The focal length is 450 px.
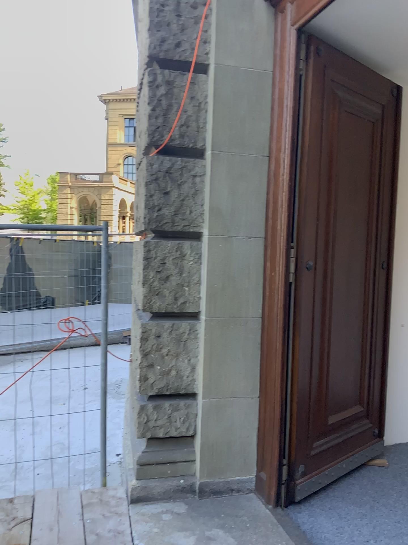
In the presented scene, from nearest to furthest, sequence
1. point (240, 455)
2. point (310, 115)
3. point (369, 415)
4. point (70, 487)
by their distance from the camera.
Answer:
point (310, 115) < point (240, 455) < point (70, 487) < point (369, 415)

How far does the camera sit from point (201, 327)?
111 inches

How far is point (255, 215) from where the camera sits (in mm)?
2828

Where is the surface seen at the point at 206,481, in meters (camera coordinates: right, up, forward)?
(0.02, -1.36, 2.87)

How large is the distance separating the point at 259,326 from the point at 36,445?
247 centimetres

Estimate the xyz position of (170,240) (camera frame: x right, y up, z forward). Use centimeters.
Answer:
(-20, 16, 279)

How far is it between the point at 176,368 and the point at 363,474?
163 cm

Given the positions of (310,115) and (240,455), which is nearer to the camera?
(310,115)

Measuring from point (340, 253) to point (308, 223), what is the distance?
39 centimetres

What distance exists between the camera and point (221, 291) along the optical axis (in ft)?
9.24

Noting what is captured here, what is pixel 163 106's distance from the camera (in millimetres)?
2777

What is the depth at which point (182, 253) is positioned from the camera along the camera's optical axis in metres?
2.81

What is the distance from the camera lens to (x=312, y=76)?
2.70 metres

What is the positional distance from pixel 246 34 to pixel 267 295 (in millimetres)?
1603

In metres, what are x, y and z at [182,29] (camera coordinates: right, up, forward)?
(-0.12, 1.42, 2.71)

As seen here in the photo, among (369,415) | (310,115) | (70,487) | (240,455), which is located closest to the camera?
(310,115)

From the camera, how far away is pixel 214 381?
9.32 ft

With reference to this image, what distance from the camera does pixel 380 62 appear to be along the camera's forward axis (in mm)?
3143

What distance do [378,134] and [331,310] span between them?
1319 millimetres

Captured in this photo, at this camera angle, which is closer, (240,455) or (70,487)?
(240,455)

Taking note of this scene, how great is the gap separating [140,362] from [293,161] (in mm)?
1539

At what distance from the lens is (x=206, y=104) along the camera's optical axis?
280 cm
